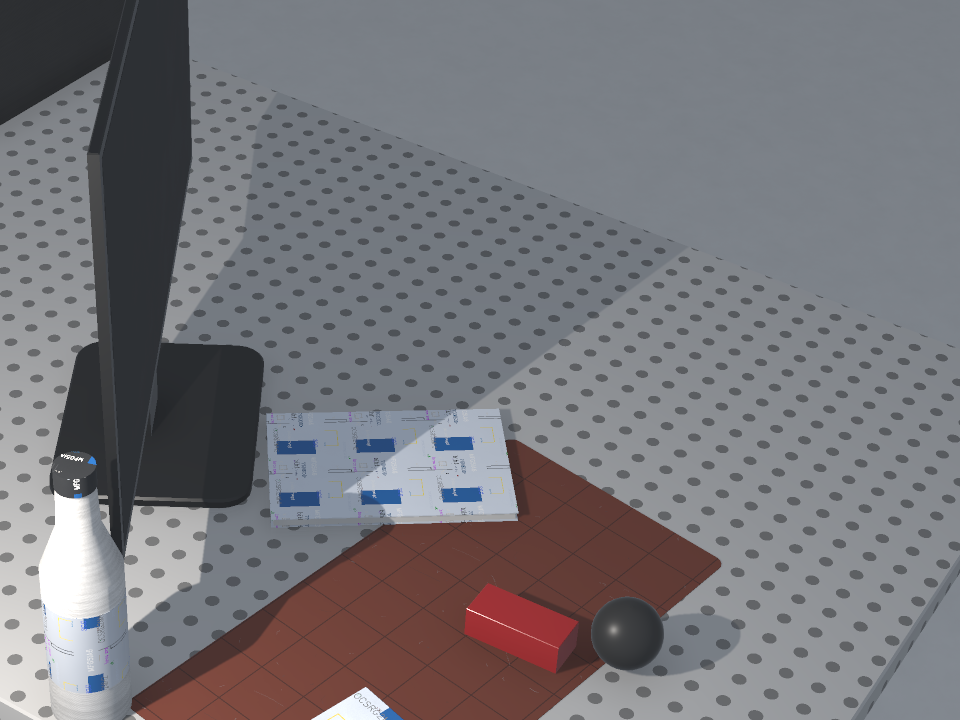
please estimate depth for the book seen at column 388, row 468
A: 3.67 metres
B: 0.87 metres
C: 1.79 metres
C
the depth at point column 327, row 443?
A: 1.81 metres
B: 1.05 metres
A
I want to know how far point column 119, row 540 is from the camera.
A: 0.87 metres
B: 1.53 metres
B
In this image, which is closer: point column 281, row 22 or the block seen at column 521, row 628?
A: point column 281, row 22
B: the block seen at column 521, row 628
B
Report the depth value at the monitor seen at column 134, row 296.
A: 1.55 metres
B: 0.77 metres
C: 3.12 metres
A
